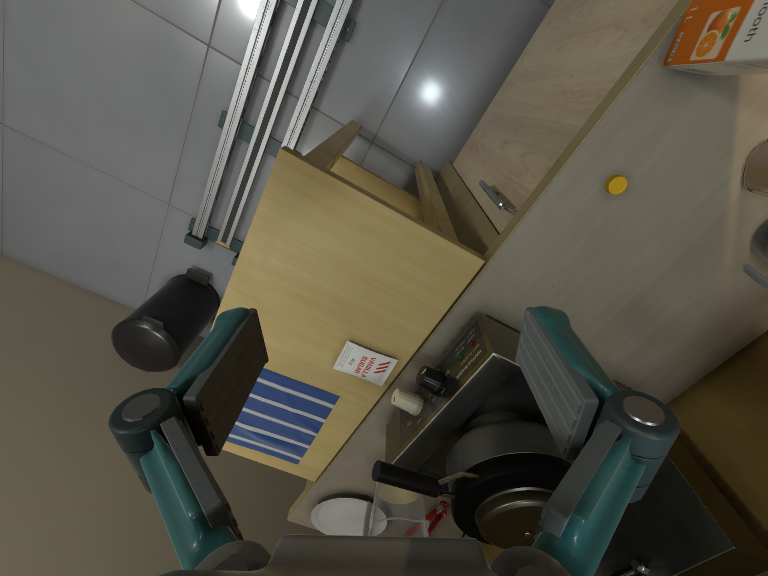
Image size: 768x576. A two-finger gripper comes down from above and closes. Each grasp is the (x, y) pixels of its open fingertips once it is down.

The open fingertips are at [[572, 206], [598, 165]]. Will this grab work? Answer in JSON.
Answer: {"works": false, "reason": "misses"}

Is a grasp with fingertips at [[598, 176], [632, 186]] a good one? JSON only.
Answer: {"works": true}

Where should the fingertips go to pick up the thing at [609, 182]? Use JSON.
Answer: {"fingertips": [[603, 199], [625, 167]]}

